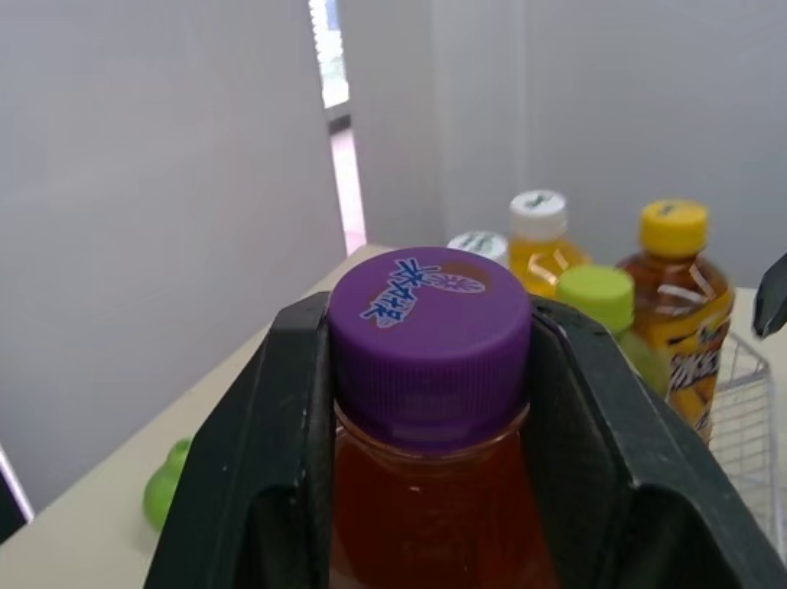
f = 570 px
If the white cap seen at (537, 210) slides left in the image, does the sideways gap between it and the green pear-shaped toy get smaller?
Yes.

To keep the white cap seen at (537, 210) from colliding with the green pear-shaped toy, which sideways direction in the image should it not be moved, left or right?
Left.

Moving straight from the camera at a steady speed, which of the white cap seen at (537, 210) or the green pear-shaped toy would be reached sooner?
The white cap.

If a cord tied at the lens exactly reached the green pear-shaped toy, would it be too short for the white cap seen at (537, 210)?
No.

